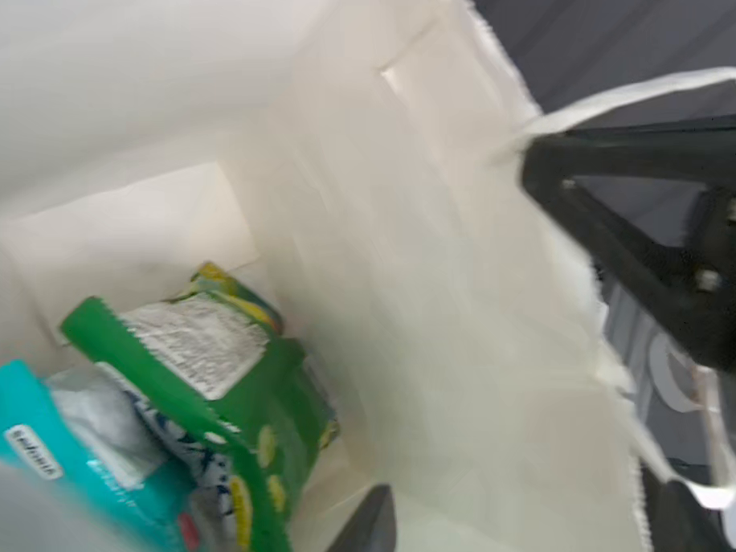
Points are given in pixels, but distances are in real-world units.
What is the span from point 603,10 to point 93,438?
0.478 metres

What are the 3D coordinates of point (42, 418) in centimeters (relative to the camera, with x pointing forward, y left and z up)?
(24.7, 11.2, -4.6)

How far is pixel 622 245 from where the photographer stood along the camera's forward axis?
14.6cm

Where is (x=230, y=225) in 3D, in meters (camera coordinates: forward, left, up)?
(0.345, 0.074, 0.029)

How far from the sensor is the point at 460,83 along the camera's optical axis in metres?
0.164

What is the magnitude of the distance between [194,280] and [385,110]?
0.594ft

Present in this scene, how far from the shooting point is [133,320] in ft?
0.907

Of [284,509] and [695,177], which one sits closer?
[695,177]

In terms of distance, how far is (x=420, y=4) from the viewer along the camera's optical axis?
15.8 cm

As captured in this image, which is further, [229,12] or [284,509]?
[284,509]

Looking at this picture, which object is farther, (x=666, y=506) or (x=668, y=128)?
(x=668, y=128)

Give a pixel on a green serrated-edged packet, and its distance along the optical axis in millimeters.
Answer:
(221, 357), 286 millimeters

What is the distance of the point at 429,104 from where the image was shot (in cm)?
18.0

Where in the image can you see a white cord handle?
[654, 90]

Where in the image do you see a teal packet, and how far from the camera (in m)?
[87,448], 0.253 m

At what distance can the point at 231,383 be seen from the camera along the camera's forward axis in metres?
0.279

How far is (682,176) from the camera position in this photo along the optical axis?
128 millimetres

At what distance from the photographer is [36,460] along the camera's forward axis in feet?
0.807

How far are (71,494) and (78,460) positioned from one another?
11mm
